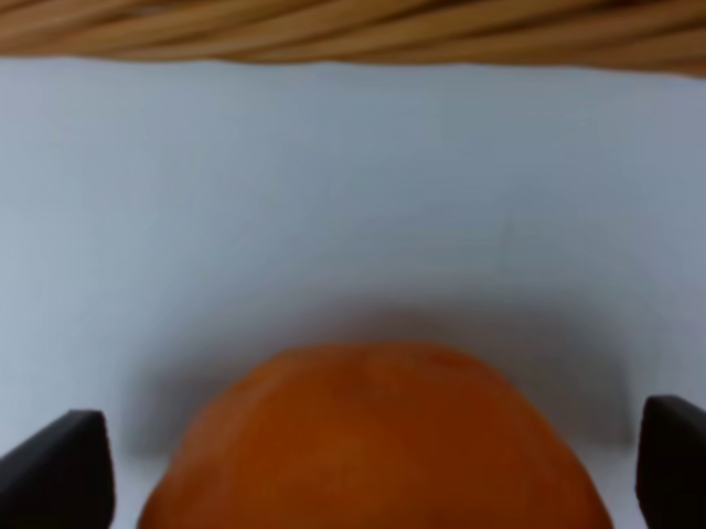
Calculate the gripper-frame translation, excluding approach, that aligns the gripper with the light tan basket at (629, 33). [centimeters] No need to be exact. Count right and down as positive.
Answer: (5, -7)
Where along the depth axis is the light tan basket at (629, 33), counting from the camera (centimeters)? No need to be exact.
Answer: 13
